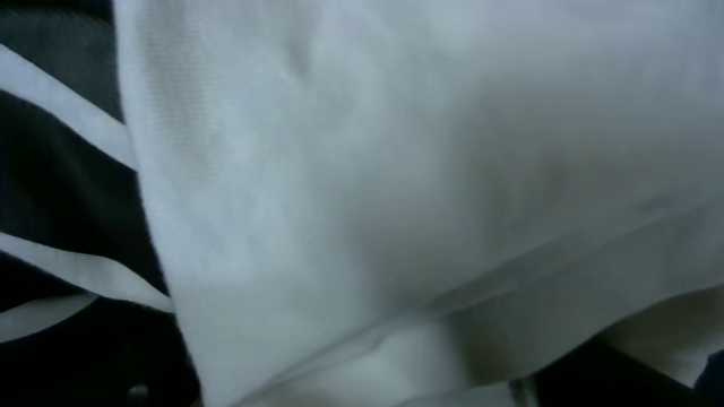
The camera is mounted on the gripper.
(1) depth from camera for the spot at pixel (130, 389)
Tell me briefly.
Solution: I'd estimate 2.9in.
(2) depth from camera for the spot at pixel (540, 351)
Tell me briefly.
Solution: I'd estimate 3.3in.
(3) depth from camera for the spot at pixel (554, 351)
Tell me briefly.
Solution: I'd estimate 3.4in.
